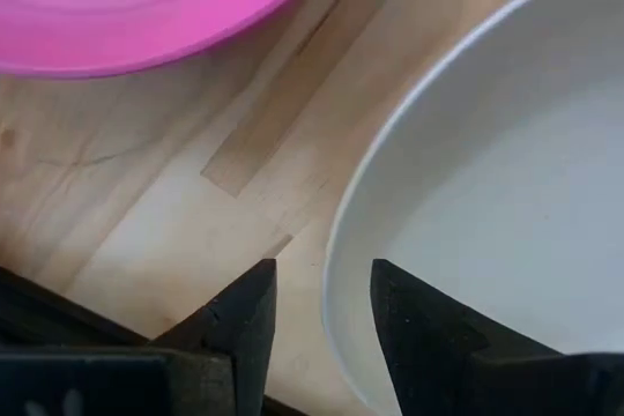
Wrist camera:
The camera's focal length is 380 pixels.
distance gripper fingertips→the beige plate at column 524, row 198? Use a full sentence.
The beige plate at column 524, row 198 sits 0.089 m from the gripper's fingertips.
